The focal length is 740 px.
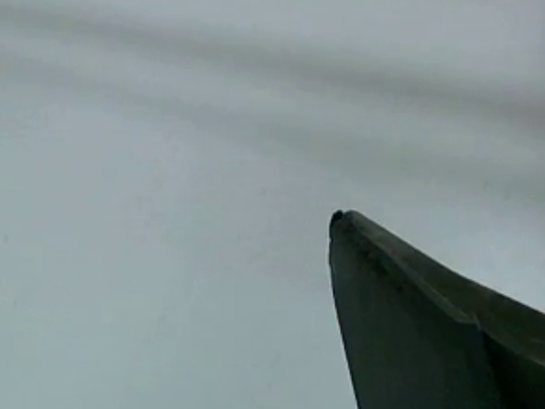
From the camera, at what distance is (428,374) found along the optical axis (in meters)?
0.10

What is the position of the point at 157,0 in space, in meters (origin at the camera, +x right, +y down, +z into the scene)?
(-0.088, -0.155, 0.545)

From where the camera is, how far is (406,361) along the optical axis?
0.11m

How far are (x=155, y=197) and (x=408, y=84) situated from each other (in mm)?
176

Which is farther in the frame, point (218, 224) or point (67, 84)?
point (67, 84)

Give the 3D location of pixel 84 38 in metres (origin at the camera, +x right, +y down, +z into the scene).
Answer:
(-0.145, -0.128, 0.548)

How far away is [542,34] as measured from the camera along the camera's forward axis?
466mm

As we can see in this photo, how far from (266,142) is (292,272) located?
8.9 cm

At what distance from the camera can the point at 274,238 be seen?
45.3cm

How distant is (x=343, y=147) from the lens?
18.33 inches

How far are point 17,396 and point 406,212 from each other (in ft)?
0.85

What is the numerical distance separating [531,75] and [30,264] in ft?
1.11

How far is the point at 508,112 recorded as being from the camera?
0.45m

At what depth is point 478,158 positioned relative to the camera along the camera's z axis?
0.45m

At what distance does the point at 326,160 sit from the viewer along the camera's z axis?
465 millimetres

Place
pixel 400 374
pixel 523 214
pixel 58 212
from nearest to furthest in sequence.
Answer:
pixel 400 374 → pixel 523 214 → pixel 58 212

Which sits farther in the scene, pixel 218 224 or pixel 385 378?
pixel 218 224

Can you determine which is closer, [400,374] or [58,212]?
[400,374]

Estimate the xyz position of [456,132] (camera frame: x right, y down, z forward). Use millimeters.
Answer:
(108, -43, 454)

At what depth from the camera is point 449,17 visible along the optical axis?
48.5 cm

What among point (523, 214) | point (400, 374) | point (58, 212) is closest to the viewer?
point (400, 374)

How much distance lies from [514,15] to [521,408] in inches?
17.36

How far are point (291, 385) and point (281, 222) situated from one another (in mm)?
96
